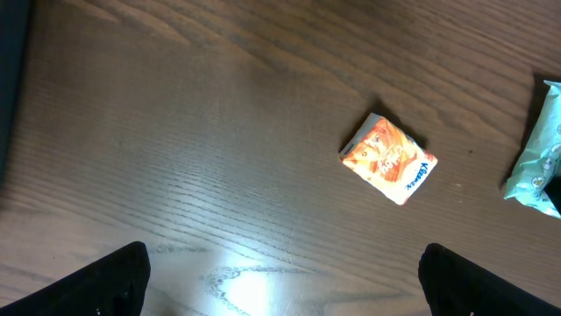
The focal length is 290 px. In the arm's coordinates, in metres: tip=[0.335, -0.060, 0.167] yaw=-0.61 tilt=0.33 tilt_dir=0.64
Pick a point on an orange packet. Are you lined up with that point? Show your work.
Orange packet: at (382, 154)
Where the gripper would land: (261, 167)
Offset right in the image ≈ 0.103 m
Offset up in the image ≈ 0.016 m
Image right, in the arm's axes = (cos(yaw), sin(yaw)) = (cos(-0.61), sin(-0.61)) = (0.820, -0.573)
Image up, in the arm's axes = (-sin(yaw), cos(yaw)) = (0.573, 0.820)
Move = offset right × image right + offset up × image up = 0.103 × (0.820, -0.573) + 0.016 × (0.573, 0.820) = (0.094, -0.046) m
New position = tip + move = (0.335, -0.060) + (0.094, -0.046) = (0.429, -0.106) m
Length of the move = √(0.094² + (-0.046)²) = 0.105 m
Lined up (within 0.02 m)? 0.105 ≥ 0.02, so no
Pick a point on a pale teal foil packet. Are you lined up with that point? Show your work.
Pale teal foil packet: at (536, 168)
Where the gripper would land: (261, 167)
Offset right in the image ≈ 0.272 m
Offset up in the image ≈ 0.001 m
Image right, in the arm's axes = (cos(yaw), sin(yaw)) = (cos(-0.61), sin(-0.61)) = (0.820, -0.573)
Image up, in the arm's axes = (-sin(yaw), cos(yaw)) = (0.573, 0.820)
Move = offset right × image right + offset up × image up = 0.272 × (0.820, -0.573) + 0.001 × (0.573, 0.820) = (0.224, -0.155) m
New position = tip + move = (0.335, -0.060) + (0.224, -0.155) = (0.559, -0.215) m
Length of the move = √(0.224² + (-0.155)²) = 0.272 m
Lined up (within 0.02 m)? 0.272 ≥ 0.02, so no
